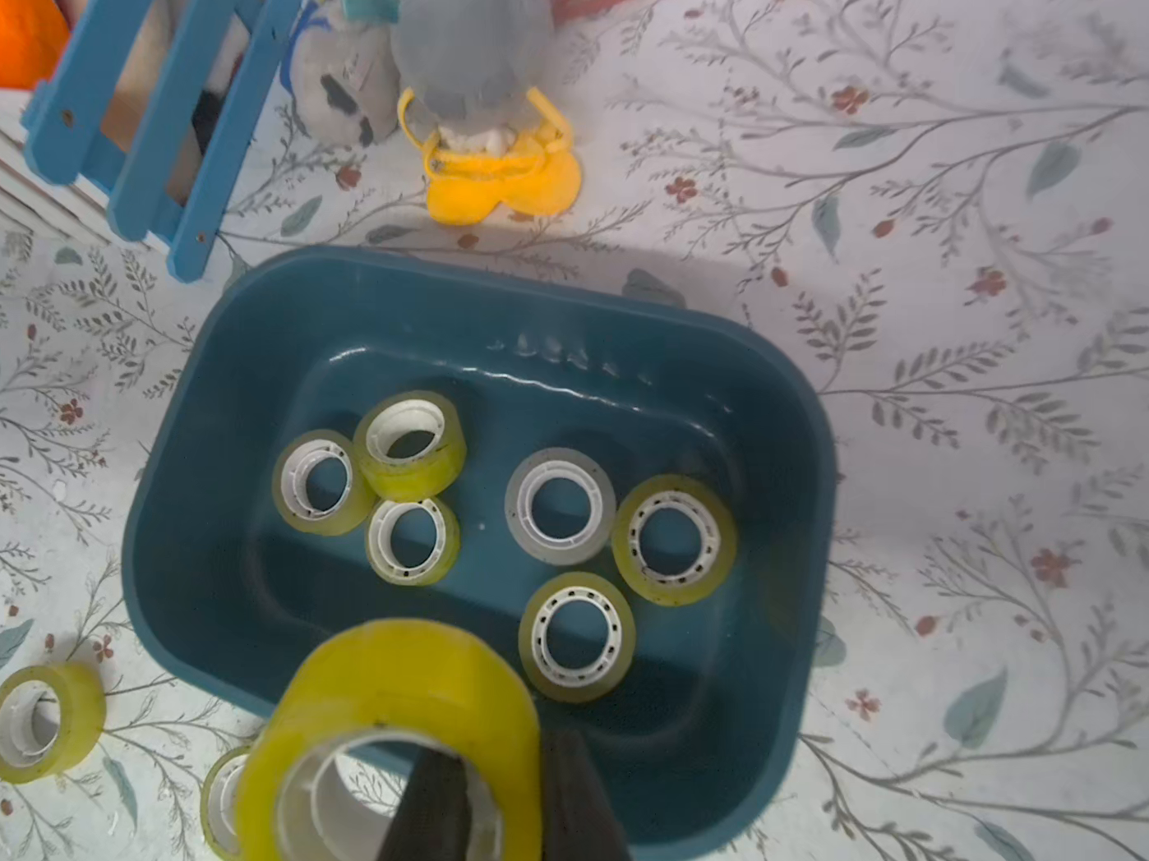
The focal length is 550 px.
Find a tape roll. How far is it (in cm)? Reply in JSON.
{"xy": [49, 704], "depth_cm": 27.8}
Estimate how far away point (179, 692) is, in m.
0.268
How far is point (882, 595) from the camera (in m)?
0.223
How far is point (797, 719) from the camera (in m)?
0.161
